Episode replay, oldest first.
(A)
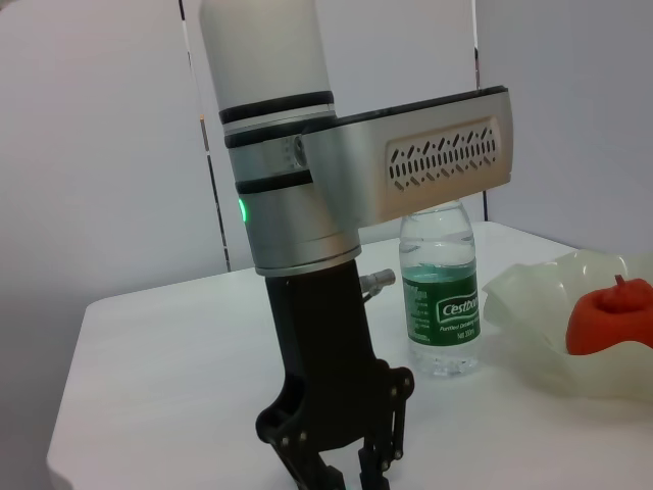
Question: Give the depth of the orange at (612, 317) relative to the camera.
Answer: 45 centimetres

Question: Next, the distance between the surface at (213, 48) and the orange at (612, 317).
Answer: 34 centimetres

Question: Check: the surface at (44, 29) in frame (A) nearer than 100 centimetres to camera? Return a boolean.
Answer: True

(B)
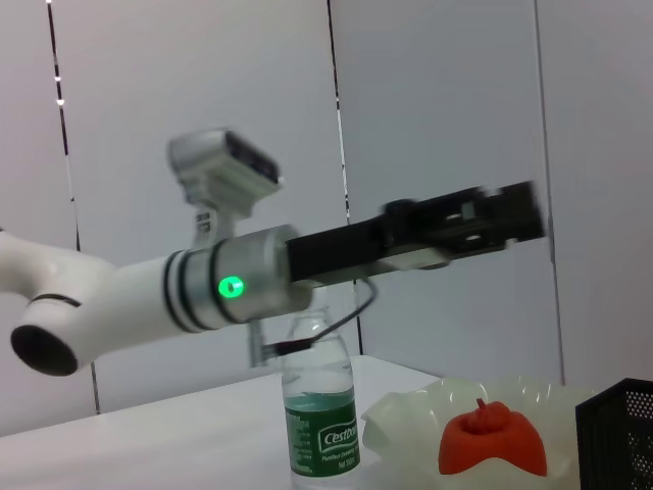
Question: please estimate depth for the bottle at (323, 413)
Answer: 50 centimetres

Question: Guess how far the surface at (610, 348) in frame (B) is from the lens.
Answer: 61 centimetres

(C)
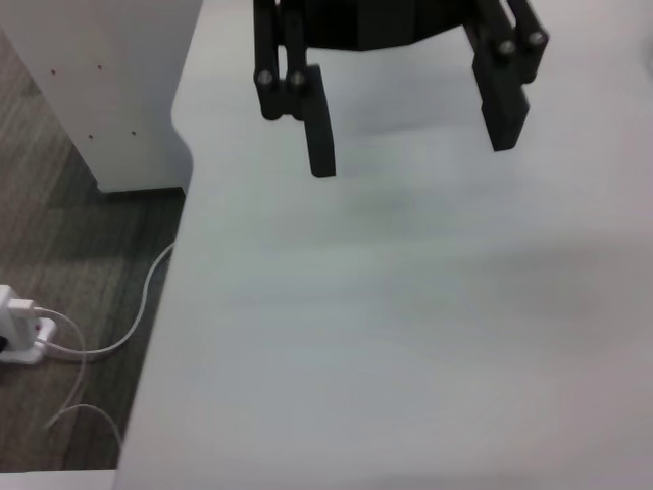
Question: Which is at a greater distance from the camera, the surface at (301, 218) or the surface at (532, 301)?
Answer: The surface at (301, 218)

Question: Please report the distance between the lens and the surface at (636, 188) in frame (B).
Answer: 56 centimetres

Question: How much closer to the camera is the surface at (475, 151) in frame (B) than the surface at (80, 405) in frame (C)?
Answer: 41 centimetres

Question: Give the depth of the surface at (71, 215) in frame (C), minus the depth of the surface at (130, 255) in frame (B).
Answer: 57 centimetres

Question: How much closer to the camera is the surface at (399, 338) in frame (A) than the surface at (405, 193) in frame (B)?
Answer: 28 centimetres

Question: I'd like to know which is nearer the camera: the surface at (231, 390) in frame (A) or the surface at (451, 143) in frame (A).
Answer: The surface at (451, 143) in frame (A)

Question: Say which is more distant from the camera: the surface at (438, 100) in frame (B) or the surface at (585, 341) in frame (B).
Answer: The surface at (438, 100) in frame (B)

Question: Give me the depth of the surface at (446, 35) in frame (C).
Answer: 42 centimetres

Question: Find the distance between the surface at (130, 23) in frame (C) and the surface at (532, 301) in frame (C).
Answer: 80 centimetres

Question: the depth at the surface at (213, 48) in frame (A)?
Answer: 29 centimetres

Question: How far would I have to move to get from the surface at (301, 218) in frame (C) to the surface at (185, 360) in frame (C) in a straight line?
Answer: 10 centimetres

